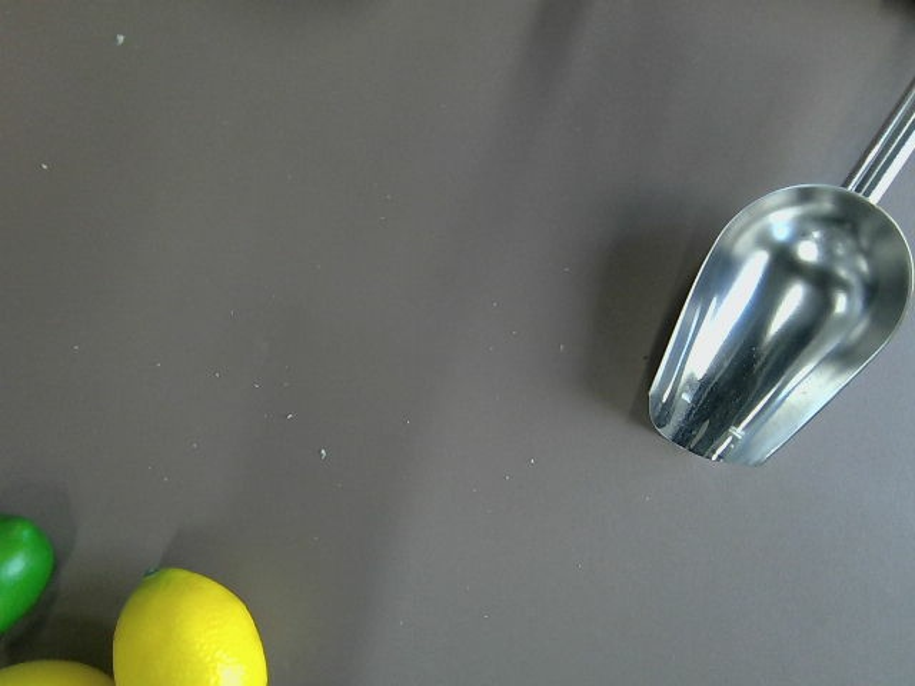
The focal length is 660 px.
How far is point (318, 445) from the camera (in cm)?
36.3
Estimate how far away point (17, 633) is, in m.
0.361
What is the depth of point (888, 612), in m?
0.357
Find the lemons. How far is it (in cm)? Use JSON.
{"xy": [190, 629], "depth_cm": 31.0}
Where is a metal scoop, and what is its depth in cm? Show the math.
Pixel: (779, 329)
Opposite edges: (742, 212), (882, 351)
Size in the image = √((882 - 742)² + (351 - 212)²) = 197 px
Actual size ≈ 9.8 cm
Distance from the camera = focal length × actual size / size in the image = 660 × 9.8 / 197 = 32.8 cm
